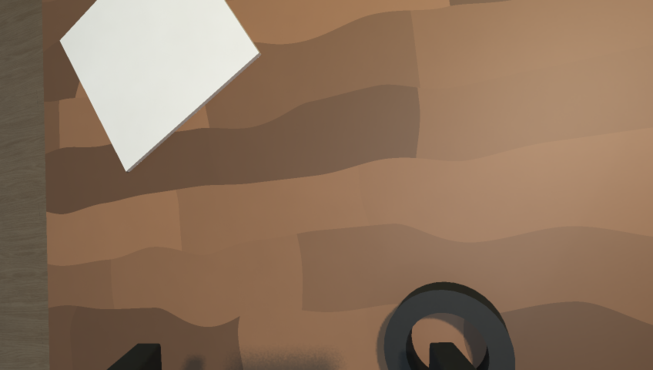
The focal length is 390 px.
Distance from camera to the spot at column 179, row 214: does it exceed 30cm?
A. Yes
B. No
B
quick q: the tile at column 155, row 65 under 30cm from the cam?
A. Yes
B. No
A
Is the spot at column 406, row 62 in front of the spot at column 215, row 38, as seen from the camera?
A. Yes
B. No
A
Which is nearer to us in this shot, the spot at column 453, row 275 or the spot at column 108, row 195?
A. the spot at column 453, row 275
B. the spot at column 108, row 195
A
quick check: the spot at column 460, row 272 or the spot at column 77, row 312 closer to cam?
A. the spot at column 77, row 312
B. the spot at column 460, row 272
B
What's the distance between the tile at column 155, row 65 and the spot at column 406, row 62?
A. 35.9cm
B. 15.0cm
C. 9.7cm
D. 23.2cm
B
how far between the spot at column 215, row 38 and the spot at column 179, row 214
A. 19.4cm
B. 10.3cm
B
